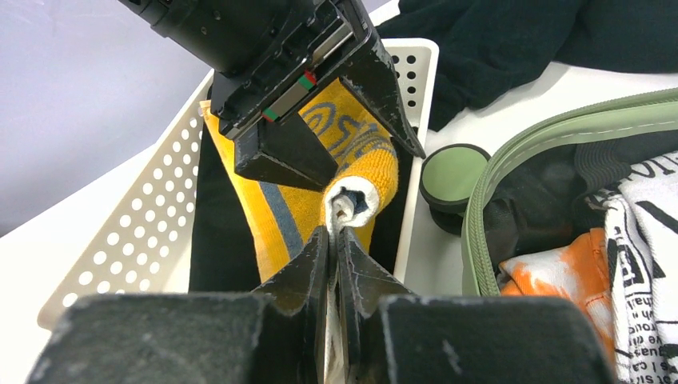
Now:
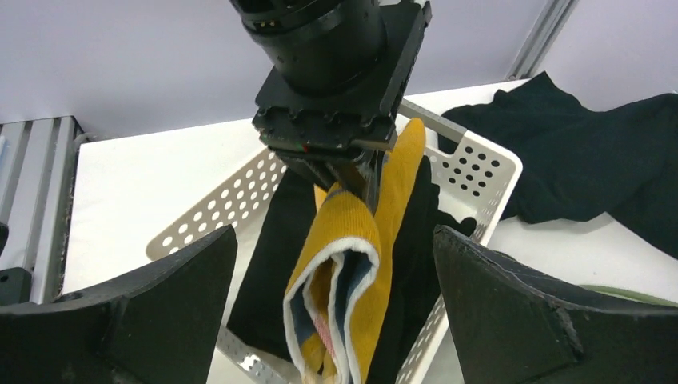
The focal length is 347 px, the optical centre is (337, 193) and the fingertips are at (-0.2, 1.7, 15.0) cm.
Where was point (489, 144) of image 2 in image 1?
[398, 42]
